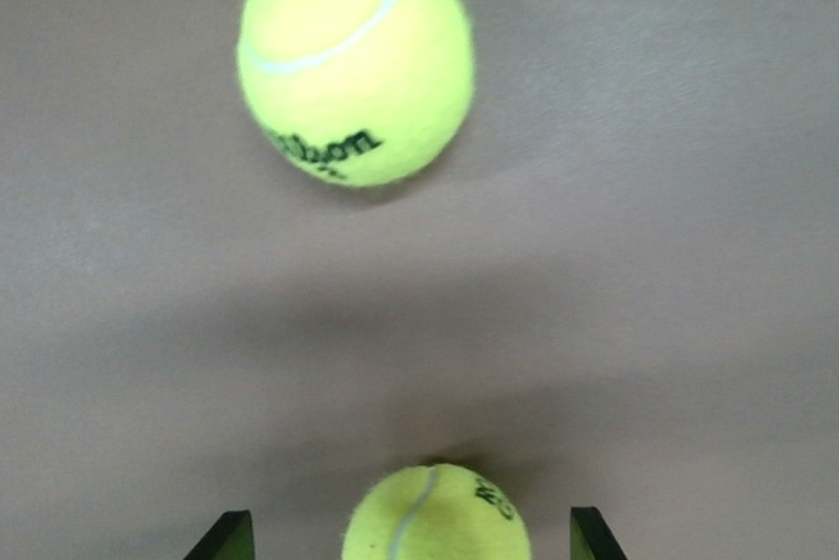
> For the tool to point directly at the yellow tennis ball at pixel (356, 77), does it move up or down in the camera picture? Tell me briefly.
Up, toward the yellow tennis ball at pixel (356, 77).
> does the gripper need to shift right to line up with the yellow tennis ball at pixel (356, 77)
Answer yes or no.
no
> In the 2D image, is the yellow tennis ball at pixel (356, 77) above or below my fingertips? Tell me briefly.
In the 2D image, the yellow tennis ball at pixel (356, 77) is above the fingertips.
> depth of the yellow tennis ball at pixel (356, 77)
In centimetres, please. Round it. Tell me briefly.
About 13 cm from the camera.
